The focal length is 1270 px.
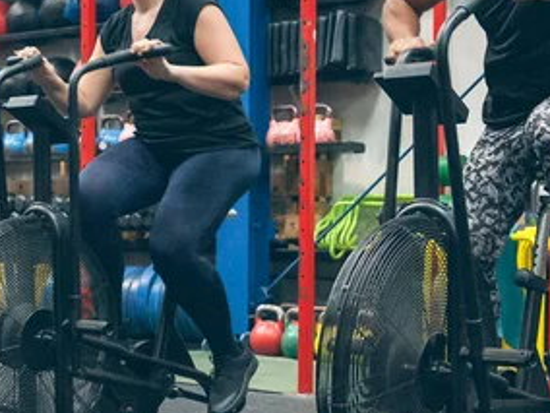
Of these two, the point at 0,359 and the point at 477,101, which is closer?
the point at 0,359

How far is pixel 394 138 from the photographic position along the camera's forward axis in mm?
2605

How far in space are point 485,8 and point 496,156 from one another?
0.32 m

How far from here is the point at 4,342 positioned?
3.09 metres

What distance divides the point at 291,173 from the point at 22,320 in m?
4.24

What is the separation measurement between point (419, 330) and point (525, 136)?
0.58 metres

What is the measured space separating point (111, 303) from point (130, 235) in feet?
13.8

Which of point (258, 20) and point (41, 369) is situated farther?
point (258, 20)

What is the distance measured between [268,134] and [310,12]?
83.2 inches

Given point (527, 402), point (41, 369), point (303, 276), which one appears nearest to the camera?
point (527, 402)

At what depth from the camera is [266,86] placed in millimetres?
6912

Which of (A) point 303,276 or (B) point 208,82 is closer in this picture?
(B) point 208,82

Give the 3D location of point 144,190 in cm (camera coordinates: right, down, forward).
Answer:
(-34, -4, 334)

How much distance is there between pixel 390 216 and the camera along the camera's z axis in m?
2.52

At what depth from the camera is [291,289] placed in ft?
24.4

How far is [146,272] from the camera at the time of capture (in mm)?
6438

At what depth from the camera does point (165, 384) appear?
337 centimetres

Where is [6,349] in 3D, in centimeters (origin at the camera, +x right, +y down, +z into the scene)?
(-66, 35, 309)

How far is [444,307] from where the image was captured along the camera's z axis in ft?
8.00

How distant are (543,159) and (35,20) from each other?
5676mm

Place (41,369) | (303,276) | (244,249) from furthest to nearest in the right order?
(244,249)
(303,276)
(41,369)

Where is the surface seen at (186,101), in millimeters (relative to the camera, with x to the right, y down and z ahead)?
(-232, -276, 3342)

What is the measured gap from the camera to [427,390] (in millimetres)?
2386
